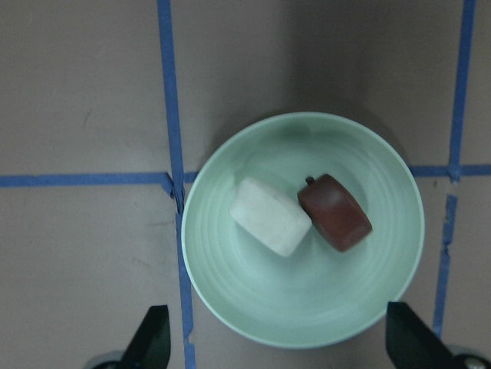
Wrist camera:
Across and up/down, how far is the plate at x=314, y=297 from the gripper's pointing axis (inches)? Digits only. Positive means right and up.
(1.9, -2.5)
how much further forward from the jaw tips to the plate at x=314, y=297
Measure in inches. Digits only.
6.3
